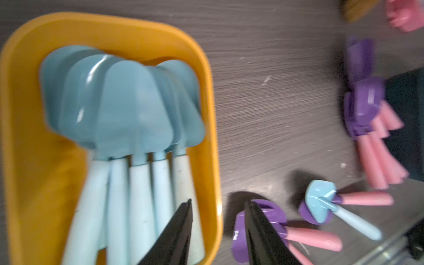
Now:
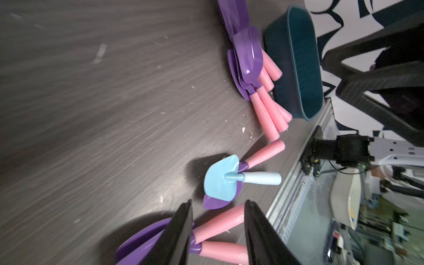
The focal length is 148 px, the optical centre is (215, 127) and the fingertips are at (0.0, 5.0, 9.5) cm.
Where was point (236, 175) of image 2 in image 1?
[329, 202]
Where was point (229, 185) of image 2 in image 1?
[321, 209]
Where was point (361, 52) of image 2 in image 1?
out of view
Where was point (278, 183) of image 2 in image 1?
[375, 239]
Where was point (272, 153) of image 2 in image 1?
[374, 202]
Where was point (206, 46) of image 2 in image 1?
[327, 86]
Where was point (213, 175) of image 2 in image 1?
[313, 190]
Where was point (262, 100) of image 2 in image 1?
[372, 145]
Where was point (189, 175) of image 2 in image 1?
[291, 180]
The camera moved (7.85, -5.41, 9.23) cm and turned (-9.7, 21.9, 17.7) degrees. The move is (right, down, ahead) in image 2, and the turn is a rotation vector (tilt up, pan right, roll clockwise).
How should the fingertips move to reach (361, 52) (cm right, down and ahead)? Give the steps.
Same point in image 1: out of view, so can't triangulate
Depth ≈ 13.1 cm
Right of the camera ≈ 12.9 cm
Down from the camera ≈ -6.2 cm
Offset = (right, down, depth) − fingertips = (12.9, -6.2, 13.1) − (0.0, 5.0, 9.5) = (12.9, -11.2, 3.6) cm
Between the fingers? no
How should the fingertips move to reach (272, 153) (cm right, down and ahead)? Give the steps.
Same point in image 1: (374, 202)
Lens distortion: small, but non-square pixels can throw off triangulation
Depth ≈ 31.0 cm
Right of the camera ≈ 12.0 cm
Down from the camera ≈ 5.1 cm
Offset = (right, down, depth) − fingertips = (12.0, 5.1, 31.0) − (0.0, 5.0, 9.5) = (12.0, 0.1, 21.5) cm
Between the fingers? no
